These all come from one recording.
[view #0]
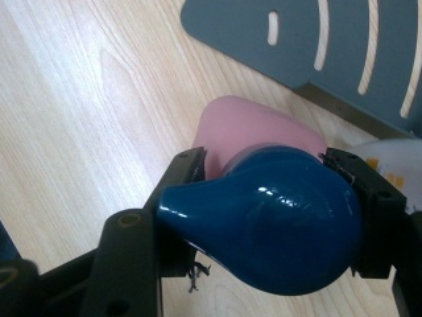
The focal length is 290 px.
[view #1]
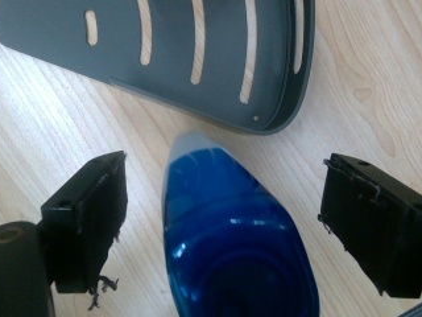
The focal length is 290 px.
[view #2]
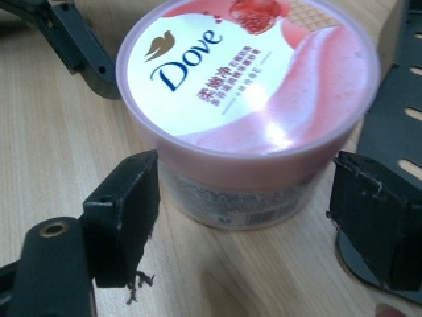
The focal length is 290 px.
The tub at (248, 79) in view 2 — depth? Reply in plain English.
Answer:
0.100 meters, roughly.
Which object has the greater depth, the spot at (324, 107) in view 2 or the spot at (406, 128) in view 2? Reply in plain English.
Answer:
The spot at (406, 128) in view 2, by depth.
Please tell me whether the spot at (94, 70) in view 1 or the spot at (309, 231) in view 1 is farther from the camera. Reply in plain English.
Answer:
That would be the spot at (309, 231) in view 1.
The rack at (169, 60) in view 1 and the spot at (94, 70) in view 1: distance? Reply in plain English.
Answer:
It's about 0.057 meters.
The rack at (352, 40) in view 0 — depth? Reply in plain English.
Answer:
Roughly 0.215 meters from the viewpoint.
